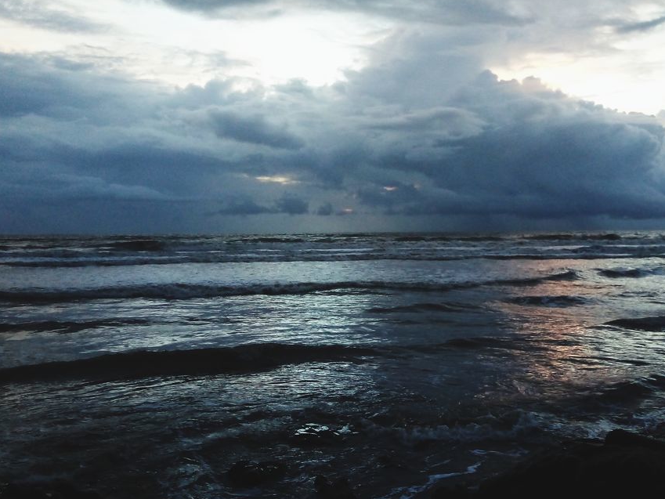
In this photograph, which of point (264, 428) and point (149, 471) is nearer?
point (149, 471)

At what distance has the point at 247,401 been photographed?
7.82 meters

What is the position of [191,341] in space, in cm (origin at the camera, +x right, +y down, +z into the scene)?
(-298, 198, 1189)

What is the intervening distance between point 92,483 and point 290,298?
14.0 m

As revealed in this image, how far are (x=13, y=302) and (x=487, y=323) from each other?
15.5 metres

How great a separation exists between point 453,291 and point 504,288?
2507 millimetres

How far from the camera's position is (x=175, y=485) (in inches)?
208

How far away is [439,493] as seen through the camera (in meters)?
4.64

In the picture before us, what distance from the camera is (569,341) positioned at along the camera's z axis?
437 inches

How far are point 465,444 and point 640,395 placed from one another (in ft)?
11.2

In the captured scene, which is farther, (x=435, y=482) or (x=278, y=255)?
(x=278, y=255)

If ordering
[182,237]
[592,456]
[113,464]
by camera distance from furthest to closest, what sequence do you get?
[182,237] > [113,464] > [592,456]

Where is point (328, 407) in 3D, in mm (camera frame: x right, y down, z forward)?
(-22, 2187, 7375)

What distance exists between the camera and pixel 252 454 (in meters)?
5.94

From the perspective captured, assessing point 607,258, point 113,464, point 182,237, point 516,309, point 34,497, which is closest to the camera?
point 34,497

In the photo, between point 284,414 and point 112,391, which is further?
point 112,391

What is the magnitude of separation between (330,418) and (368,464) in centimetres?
149

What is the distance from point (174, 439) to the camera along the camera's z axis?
6.41 m

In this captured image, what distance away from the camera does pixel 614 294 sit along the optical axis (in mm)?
18932

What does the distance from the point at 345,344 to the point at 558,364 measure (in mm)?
4391

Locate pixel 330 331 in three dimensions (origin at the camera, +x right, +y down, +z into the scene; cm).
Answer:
(0, 200, 1291)

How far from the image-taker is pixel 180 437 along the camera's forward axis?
21.2 ft

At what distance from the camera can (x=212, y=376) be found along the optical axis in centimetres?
932
